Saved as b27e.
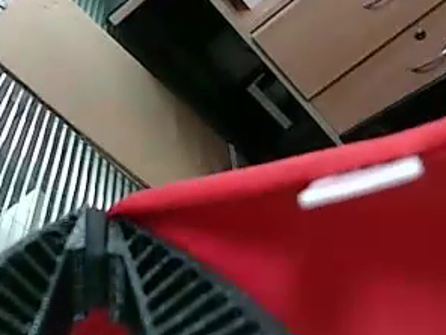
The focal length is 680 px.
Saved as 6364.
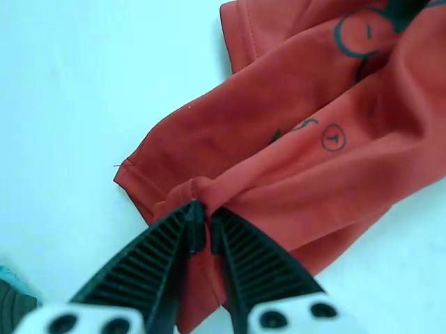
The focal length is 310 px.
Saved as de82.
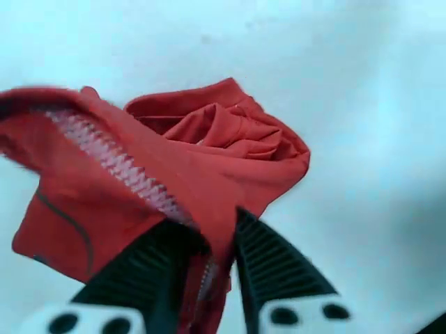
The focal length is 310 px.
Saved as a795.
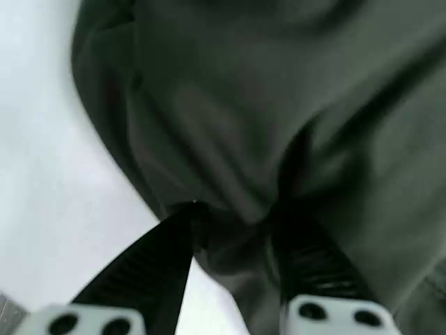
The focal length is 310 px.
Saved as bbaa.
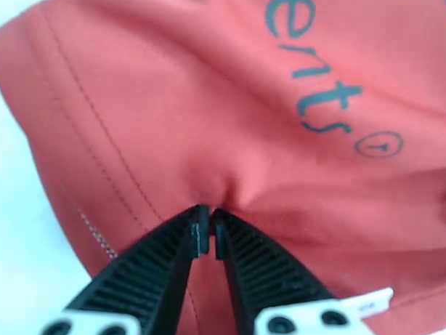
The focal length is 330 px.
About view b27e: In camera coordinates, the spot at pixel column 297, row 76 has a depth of 1.7 m.
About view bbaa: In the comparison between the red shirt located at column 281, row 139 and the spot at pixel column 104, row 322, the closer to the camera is the spot at pixel column 104, row 322.
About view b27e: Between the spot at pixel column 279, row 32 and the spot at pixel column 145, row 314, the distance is 1.6 m.
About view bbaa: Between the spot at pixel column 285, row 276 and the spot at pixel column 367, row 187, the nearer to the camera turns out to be the spot at pixel column 285, row 276.
